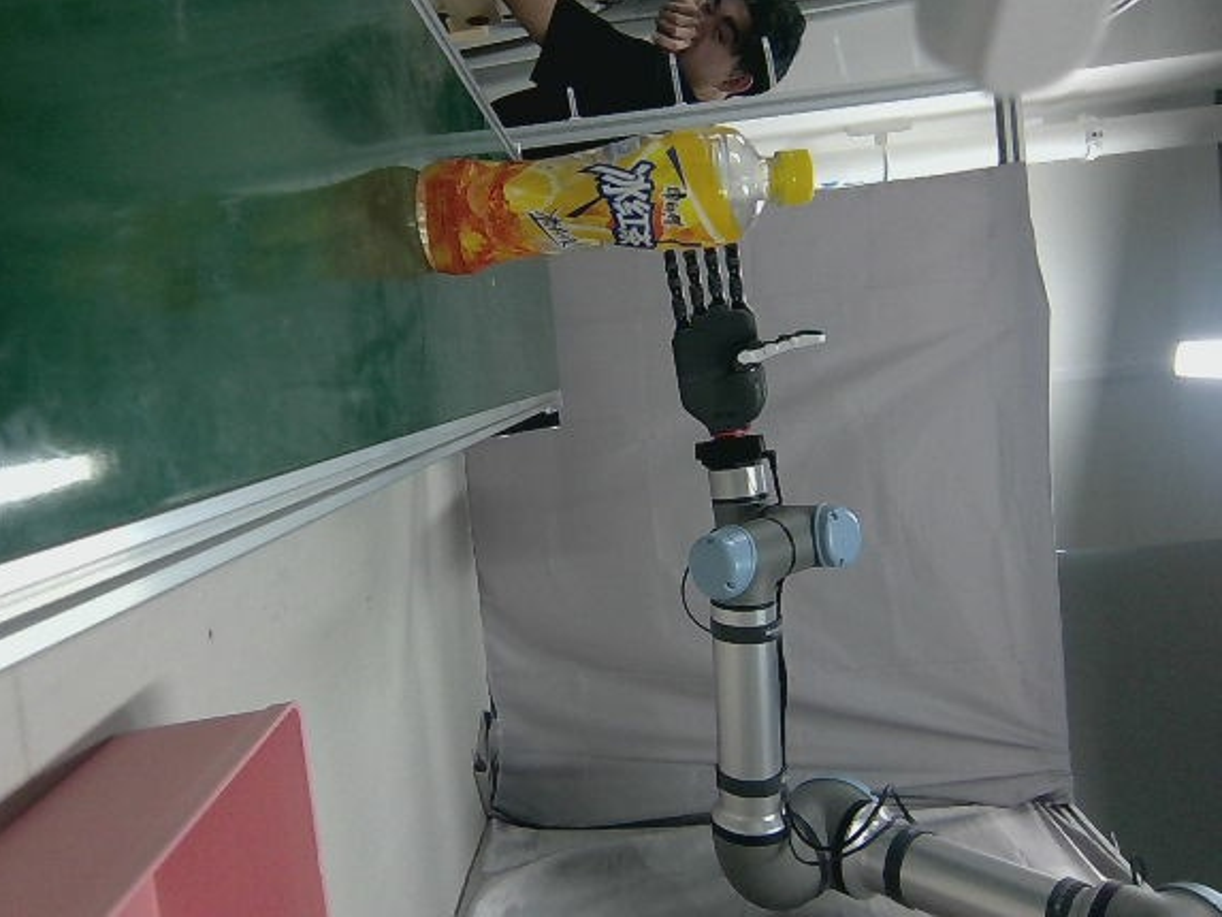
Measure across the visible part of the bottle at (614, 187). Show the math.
Real size ≈ 5.4 cm
Opposite edges: (609, 145), (621, 245)
Size in the image = √((621 − 609)² + (245 − 145)²) = 101 px
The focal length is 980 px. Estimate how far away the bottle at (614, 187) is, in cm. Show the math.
Distance from the camera = focal length × real size / size in the image = 980 × 5.4 / 101 = 52.4 cm
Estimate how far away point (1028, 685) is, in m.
1.549
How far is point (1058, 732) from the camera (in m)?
1.556
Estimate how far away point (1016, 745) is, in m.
1.558
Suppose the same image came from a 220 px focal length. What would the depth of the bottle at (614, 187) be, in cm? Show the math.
Distance from the camera = focal length × real size / size in the image = 220 × 5.4 / 101 = 11.8 cm
